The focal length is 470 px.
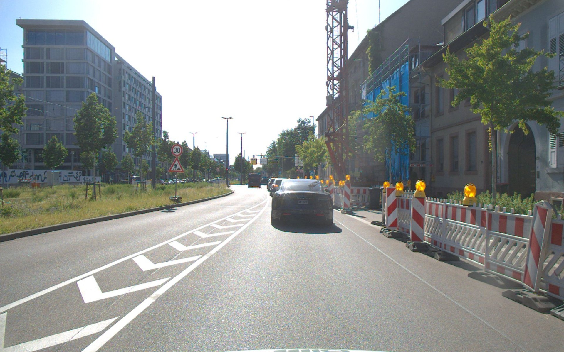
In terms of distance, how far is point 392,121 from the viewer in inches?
1039

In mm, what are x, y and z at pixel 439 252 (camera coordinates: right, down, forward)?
(3017, 1493, 9376)

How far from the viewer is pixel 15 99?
52.5 ft

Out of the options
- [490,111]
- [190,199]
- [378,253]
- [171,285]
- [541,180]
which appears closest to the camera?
[171,285]

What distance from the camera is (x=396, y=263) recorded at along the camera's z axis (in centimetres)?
859

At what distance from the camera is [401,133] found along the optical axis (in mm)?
26665

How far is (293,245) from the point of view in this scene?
10685mm

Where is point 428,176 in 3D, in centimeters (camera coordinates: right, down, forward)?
(953, 20, 3194)

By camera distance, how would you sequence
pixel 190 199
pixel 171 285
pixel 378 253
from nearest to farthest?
pixel 171 285, pixel 378 253, pixel 190 199

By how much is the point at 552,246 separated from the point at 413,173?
29114mm

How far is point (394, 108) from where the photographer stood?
91.7 ft

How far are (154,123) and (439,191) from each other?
2434 centimetres

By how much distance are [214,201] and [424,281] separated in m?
22.8

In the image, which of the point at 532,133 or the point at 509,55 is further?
the point at 532,133

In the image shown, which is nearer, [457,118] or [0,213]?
[0,213]

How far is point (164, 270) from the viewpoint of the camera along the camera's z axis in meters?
7.67

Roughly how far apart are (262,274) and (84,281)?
103 inches

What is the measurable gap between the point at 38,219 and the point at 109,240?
5.02m

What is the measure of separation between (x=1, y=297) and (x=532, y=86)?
44.2ft

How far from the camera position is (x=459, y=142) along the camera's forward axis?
88.9ft

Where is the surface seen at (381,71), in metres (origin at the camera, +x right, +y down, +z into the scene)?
(7.58, -7.77, 37.90)

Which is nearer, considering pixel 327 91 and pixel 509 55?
pixel 509 55

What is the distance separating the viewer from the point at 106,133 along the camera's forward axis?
2595cm
